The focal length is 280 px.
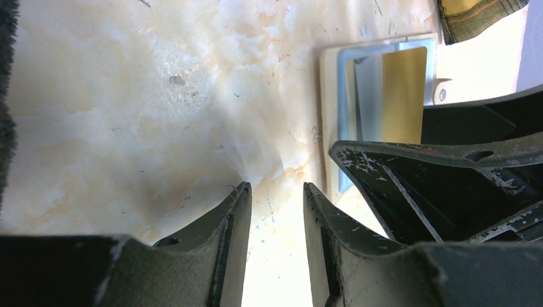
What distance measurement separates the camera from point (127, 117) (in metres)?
0.109

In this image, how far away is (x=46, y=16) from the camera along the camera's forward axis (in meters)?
0.088

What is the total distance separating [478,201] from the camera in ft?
0.390

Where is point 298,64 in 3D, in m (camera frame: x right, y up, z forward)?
(0.012, 0.051, 0.157)

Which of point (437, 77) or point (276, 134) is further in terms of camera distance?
point (437, 77)

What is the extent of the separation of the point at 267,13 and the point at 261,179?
0.088m

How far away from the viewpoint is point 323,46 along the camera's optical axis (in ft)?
0.544

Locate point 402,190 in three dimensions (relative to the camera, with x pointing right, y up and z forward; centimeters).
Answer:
(6.4, -1.9, 13.8)

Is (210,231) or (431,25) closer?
(210,231)

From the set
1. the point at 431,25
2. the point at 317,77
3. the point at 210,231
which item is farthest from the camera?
the point at 431,25

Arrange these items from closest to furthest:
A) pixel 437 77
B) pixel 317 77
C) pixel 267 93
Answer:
1. pixel 267 93
2. pixel 317 77
3. pixel 437 77

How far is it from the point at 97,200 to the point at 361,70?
151 millimetres

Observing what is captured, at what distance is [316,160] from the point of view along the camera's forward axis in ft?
0.604

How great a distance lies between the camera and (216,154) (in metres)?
0.137

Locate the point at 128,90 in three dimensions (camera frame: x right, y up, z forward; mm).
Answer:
(-58, 25, 107)

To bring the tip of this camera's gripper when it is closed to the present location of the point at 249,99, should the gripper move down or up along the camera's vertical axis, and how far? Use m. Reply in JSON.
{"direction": "up", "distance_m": 0.047}

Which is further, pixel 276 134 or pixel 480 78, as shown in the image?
pixel 480 78

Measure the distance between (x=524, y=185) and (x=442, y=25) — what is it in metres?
0.204

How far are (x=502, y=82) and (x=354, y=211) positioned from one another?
1.150 feet

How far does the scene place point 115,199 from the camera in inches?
4.44

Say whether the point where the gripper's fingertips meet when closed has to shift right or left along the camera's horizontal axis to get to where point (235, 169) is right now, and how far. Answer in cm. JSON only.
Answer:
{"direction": "left", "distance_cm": 2.1}

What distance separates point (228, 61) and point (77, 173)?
0.078 metres

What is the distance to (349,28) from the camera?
0.176m

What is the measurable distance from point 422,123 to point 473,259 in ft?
0.604

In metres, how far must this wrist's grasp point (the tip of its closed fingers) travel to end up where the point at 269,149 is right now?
0.023

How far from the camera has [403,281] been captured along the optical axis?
0.038 m

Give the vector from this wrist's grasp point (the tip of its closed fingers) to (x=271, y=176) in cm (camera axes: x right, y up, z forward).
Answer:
(-0.3, 0.6, 1.3)
